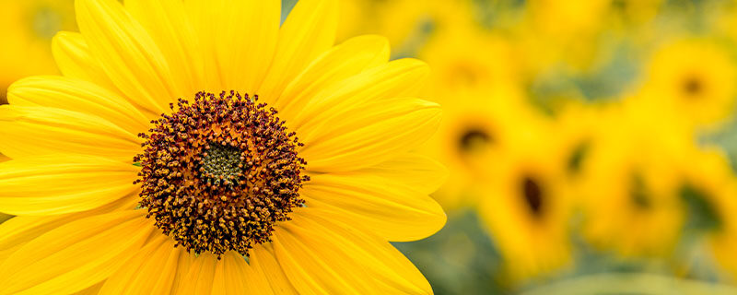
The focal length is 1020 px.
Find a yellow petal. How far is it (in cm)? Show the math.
Position in the image: (377, 202)
Edges: (305, 185), (445, 220)
Span in the image = sqrt((445 - 305)**2 + (220 - 185)**2) = 144 px
Actual span ~ 4.4 cm
Depth = focal length * actual span / span in the image = 1020 * 4.4 / 144 = 31.2 cm
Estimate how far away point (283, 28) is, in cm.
31.4
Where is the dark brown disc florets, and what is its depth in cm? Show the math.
Position in the image: (220, 172)
Edges: (135, 182), (305, 163)
Span in the image = sqrt((305 - 135)**2 + (182 - 163)**2) = 171 px
Actual span ~ 5.4 cm
Depth = focal length * actual span / span in the image = 1020 * 5.4 / 171 = 32.2 cm
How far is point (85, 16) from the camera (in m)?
0.297
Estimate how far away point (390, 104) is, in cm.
31.2
